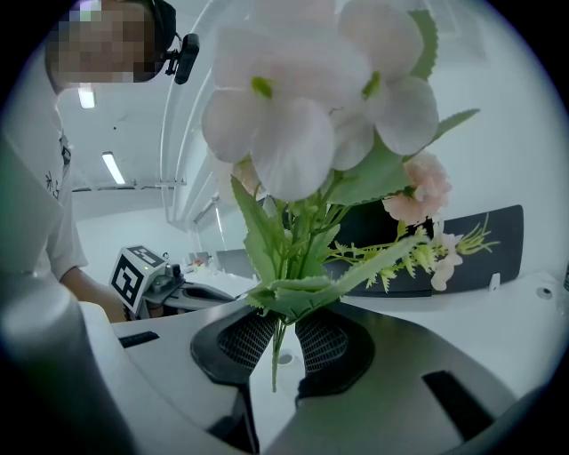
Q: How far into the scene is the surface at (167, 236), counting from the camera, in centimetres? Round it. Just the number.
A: 268
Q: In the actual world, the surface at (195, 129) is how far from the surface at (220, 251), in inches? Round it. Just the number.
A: 43
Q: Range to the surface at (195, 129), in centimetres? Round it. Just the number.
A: 80
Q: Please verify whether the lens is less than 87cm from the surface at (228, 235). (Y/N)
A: N.
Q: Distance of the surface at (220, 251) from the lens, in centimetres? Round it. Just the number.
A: 123
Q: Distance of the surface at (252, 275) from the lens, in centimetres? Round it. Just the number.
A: 91
